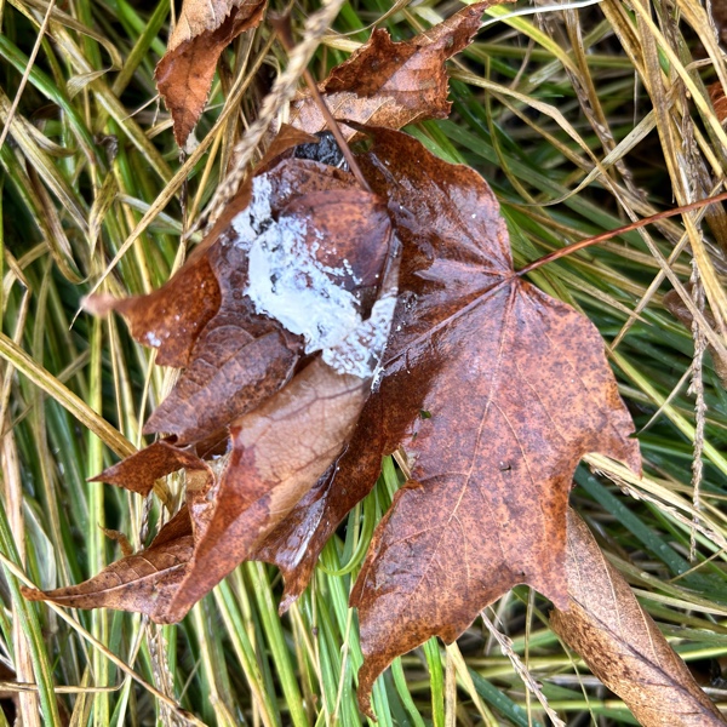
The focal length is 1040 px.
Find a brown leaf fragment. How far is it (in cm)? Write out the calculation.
Location: (478, 416)
Opposite edges: (453, 639), (473, 173)
Size in pixels = √((473 − 453)² + (639 − 173)²) = 466 px
Physical size ≈ 10.0 cm
Distance = focal length × physical size ÷ size in pixels = 1040 × 10.0 ÷ 466 = 22.3 cm
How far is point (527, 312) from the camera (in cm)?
22.1
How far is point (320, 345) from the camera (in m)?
0.22
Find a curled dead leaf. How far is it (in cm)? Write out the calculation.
Location: (133, 576)
Opposite edges: (29, 600), (192, 549)
Size in pixels = √((192 − 29)² + (600 − 549)²) = 171 px
Physical size ≈ 3.9 cm
Distance = focal length × physical size ÷ size in pixels = 1040 × 3.9 ÷ 171 = 23.7 cm
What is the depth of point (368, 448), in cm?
23.3
